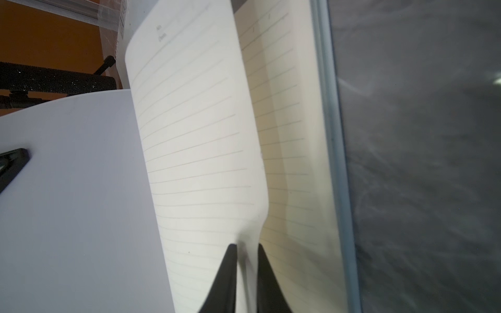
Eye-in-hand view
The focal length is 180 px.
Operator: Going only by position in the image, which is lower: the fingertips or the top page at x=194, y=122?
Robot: The fingertips.
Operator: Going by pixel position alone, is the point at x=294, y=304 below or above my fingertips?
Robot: Below.
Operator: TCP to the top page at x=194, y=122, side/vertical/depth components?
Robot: 0.032 m to the left / 0.056 m up / 0.040 m forward.
